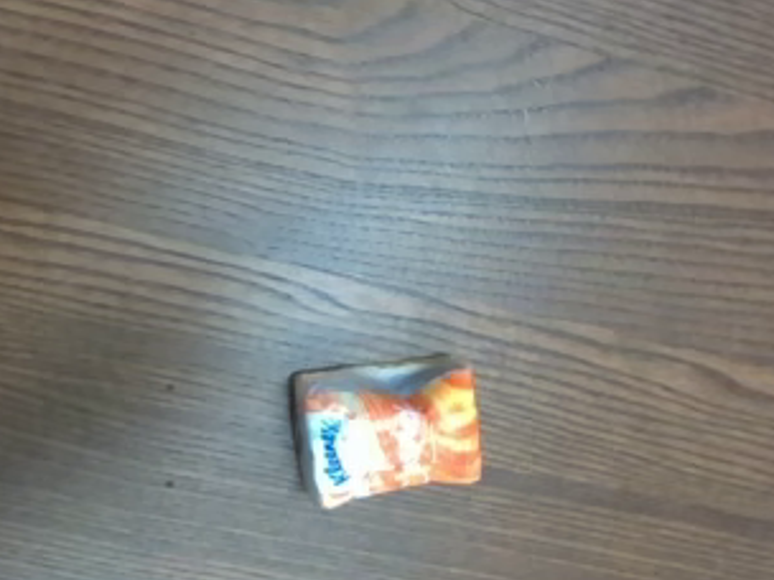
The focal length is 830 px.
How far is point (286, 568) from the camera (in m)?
0.375
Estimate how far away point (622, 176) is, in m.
0.375
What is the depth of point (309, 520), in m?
0.374
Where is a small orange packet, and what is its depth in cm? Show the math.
Location: (385, 415)
Edge pixels: (296, 442), (478, 418)
Apparent size = √((478 - 296)² + (442 - 418)²) = 184 px
Real size ≈ 7.7 cm
Depth = focal length · real size / apparent size = 830 · 7.7 / 184 = 34.7 cm
